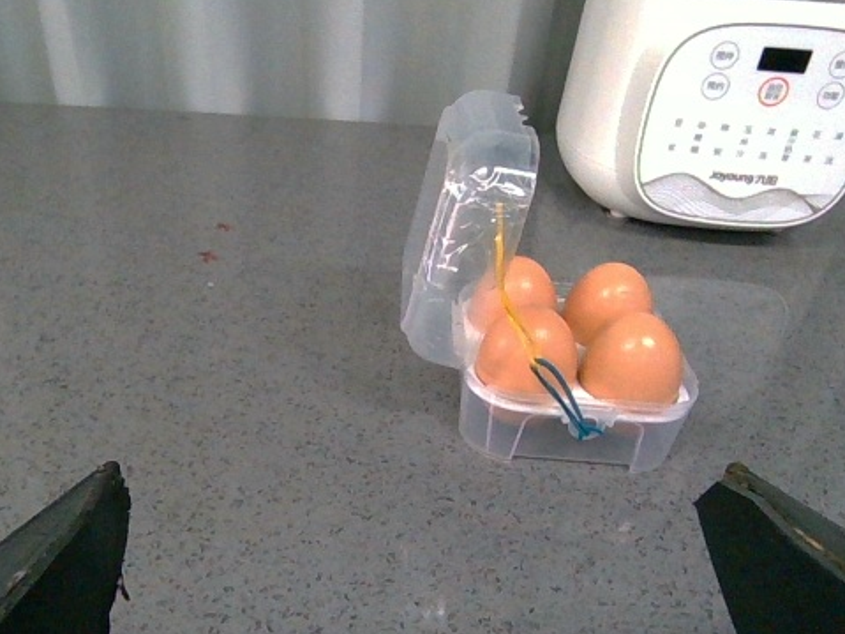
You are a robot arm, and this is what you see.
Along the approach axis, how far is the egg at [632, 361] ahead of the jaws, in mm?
170
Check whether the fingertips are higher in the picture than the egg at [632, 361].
nope
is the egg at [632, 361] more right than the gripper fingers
yep
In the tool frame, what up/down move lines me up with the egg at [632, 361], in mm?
83 down
